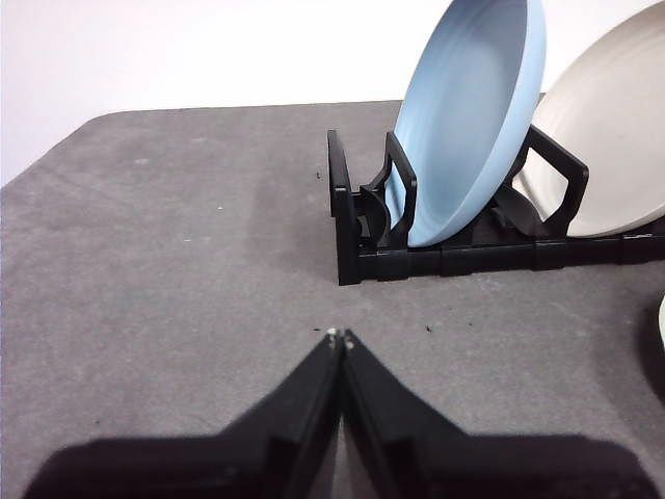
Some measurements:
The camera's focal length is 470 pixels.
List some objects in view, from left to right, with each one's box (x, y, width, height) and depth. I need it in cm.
black dish rack: [327, 126, 338, 159]; 37.4 cm
light blue plate: [385, 0, 161, 246]; 36.3 cm
white plate: [514, 2, 151, 235]; 39.4 cm

